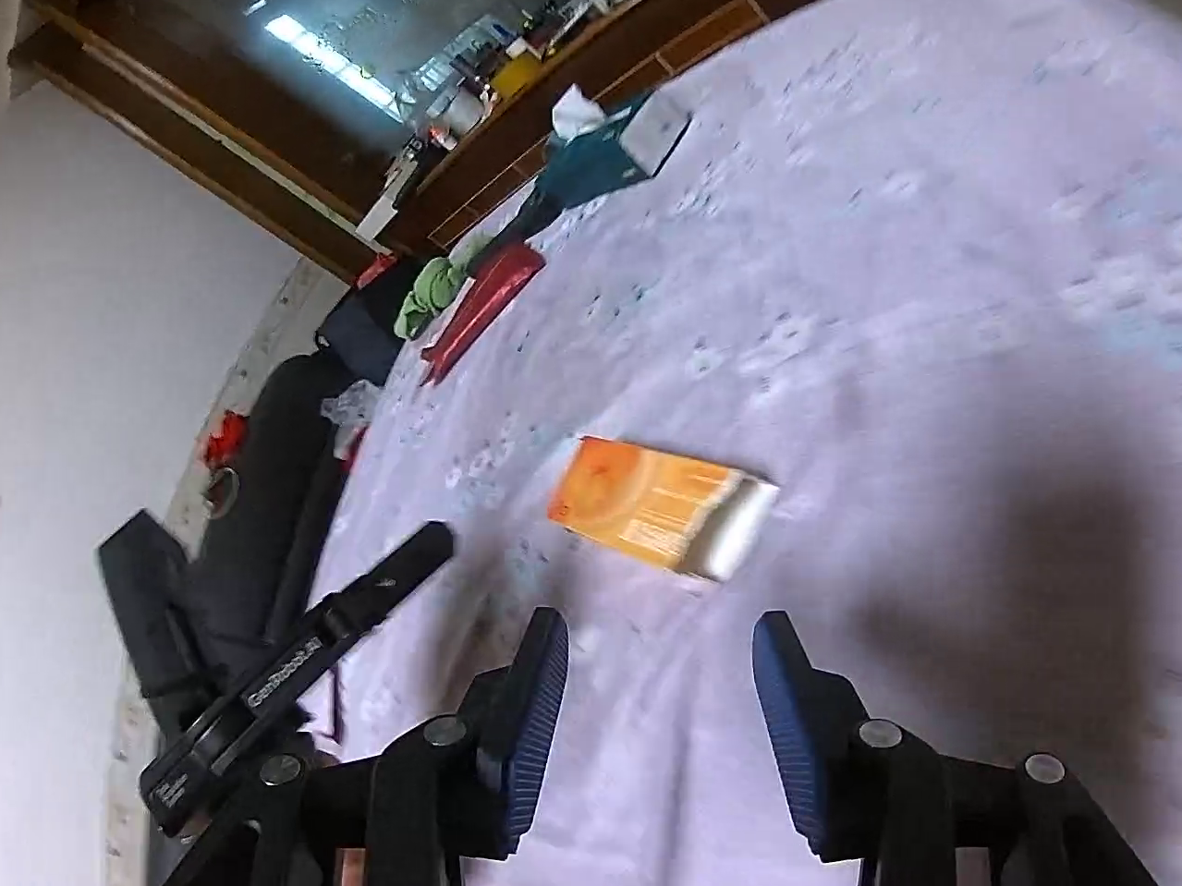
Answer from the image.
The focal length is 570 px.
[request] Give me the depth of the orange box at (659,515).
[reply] 0.213 meters
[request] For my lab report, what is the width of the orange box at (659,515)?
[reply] 0.044 meters
